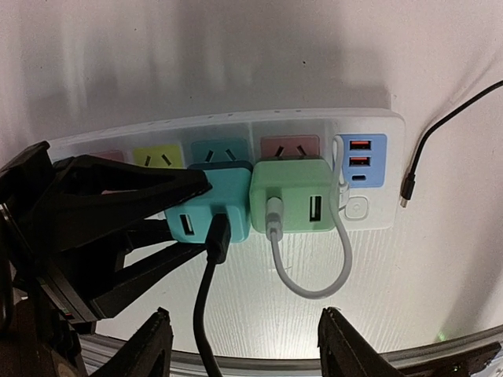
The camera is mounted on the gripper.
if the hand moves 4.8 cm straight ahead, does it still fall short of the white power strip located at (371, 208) yes
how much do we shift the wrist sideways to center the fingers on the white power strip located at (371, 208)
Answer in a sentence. For the fingers to line up with the white power strip located at (371, 208), the hand should shift 83 mm right.
